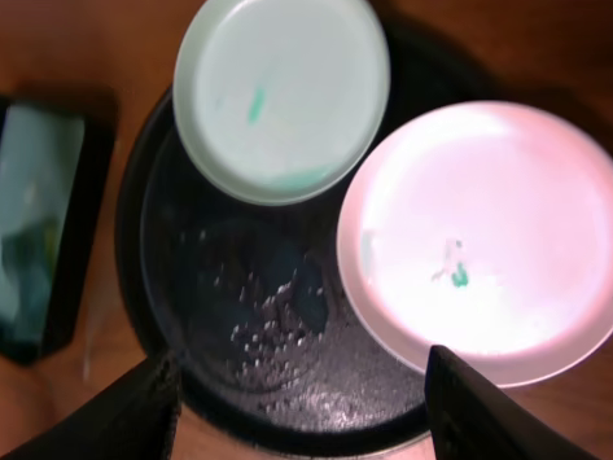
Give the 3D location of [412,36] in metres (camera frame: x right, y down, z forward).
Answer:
(0.081, -0.147, 0.320)

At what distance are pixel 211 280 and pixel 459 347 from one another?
214 mm

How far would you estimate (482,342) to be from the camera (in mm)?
291

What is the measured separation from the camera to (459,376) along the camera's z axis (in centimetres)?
7.7

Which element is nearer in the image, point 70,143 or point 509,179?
point 509,179

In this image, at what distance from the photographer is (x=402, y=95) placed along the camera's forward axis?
1.053ft

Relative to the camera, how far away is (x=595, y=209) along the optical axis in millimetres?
262

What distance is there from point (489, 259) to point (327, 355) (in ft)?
0.48

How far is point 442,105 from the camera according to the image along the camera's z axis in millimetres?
311

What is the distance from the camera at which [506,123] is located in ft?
0.91

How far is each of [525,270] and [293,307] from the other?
0.580 feet

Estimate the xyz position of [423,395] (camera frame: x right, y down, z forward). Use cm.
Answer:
(8.7, 12.5, 31.7)

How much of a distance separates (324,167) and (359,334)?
135mm

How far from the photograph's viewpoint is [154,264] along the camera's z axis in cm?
40.4

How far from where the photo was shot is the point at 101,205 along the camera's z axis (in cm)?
43.3

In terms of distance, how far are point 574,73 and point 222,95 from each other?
26.9 cm

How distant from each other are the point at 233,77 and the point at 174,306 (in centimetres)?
21.6

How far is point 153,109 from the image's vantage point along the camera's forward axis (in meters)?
0.40

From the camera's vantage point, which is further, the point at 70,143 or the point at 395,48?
the point at 70,143

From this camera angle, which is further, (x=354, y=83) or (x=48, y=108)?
(x=48, y=108)

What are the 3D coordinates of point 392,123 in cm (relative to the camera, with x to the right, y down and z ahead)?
(6.5, -8.2, 32.3)
